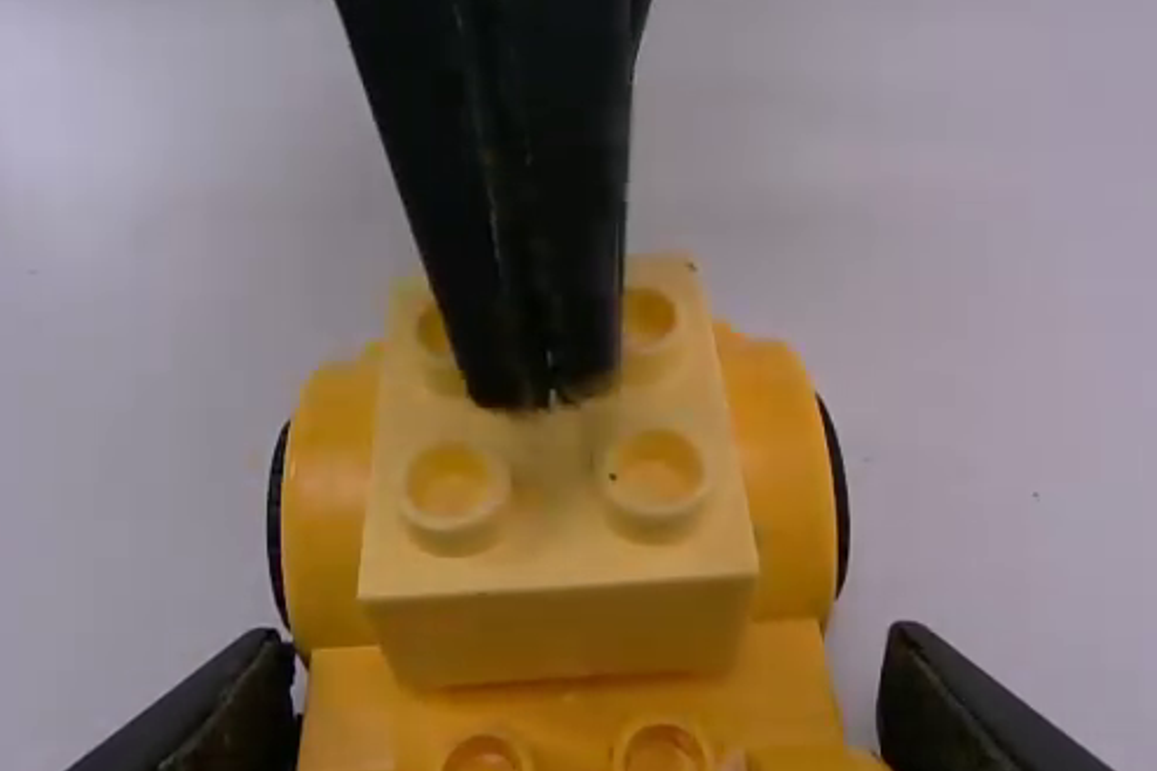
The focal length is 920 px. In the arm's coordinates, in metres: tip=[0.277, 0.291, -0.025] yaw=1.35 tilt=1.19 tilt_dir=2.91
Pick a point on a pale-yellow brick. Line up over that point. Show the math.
Pale-yellow brick: at (570, 633)
Spot straight below the gripper: (590, 680)
Error right in the picture ≈ -0.002 m
Error up in the picture ≈ -0.004 m
Picture right, in the arm's axes = (cos(yaw), sin(yaw)) = (cos(1.35), sin(1.35)) = (0.219, 0.976)
Picture up, in the arm's axes = (-sin(yaw), cos(yaw)) = (-0.976, 0.219)
Move = error right × picture right + error up × picture up = -0.002 × (0.219, 0.976) + (-0.004) × (-0.976, 0.219) = (0.003, -0.003) m
New position = tip + move = (0.277, 0.291) + (0.003, -0.003) = (0.280, 0.288) m
Length of the move = √(0.003² + (-0.003)²) = 0.004 m
Already lined up (within 0.02 m)? 0.004 < 0.02, so yes
